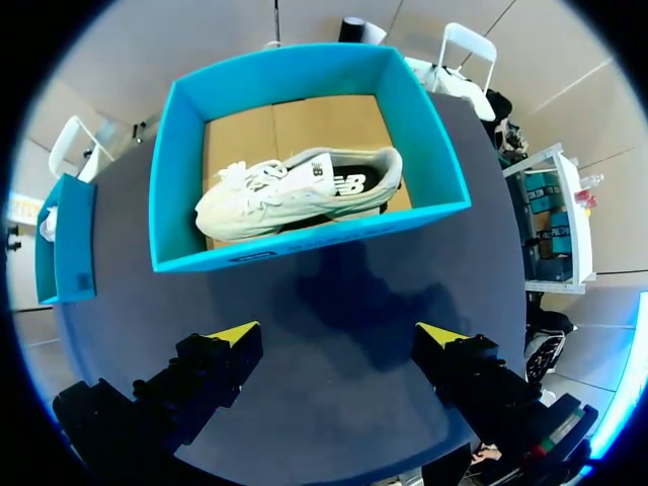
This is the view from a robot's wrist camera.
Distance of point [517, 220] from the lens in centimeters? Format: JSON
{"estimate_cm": 101.2}
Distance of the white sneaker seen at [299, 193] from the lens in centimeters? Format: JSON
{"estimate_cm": 21.6}
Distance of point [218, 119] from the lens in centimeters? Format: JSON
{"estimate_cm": 31.4}
